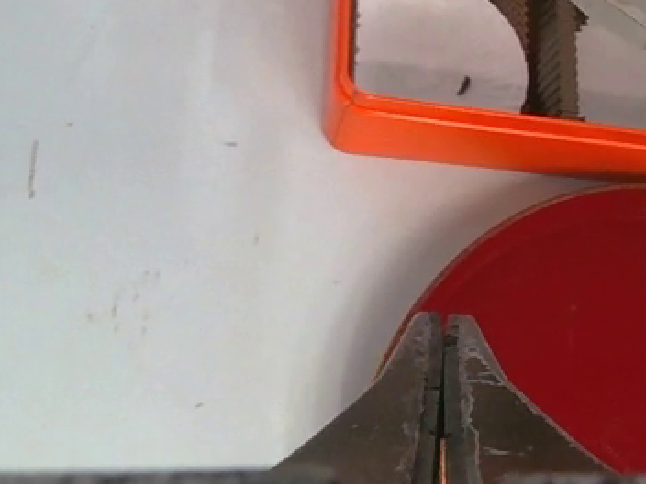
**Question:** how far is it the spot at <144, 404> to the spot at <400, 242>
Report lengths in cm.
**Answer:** Roughly 13.2 cm

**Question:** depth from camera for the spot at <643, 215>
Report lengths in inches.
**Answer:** Roughly 15.0 in

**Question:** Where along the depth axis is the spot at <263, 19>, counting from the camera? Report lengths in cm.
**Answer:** Roughly 39.2 cm

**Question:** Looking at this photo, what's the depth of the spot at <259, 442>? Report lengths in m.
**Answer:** Roughly 0.344 m

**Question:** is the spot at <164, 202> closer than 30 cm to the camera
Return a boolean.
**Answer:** False

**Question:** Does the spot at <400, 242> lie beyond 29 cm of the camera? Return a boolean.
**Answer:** True

